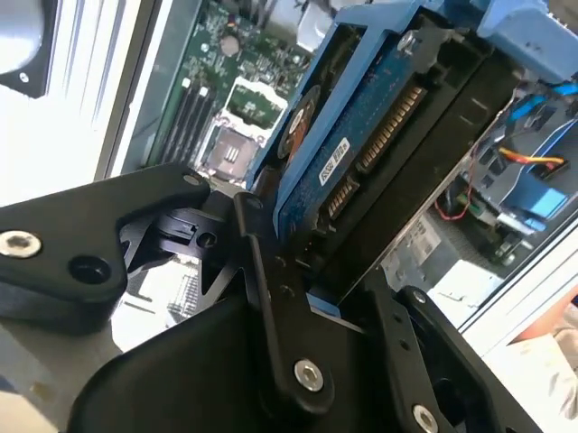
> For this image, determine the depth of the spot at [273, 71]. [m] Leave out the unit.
0.404
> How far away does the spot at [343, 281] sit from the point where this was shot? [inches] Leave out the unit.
4.0
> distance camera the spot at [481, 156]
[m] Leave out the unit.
0.386
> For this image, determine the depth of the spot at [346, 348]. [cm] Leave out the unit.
8.3
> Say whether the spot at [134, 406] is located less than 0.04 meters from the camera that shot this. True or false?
False
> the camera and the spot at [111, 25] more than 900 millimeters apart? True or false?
False
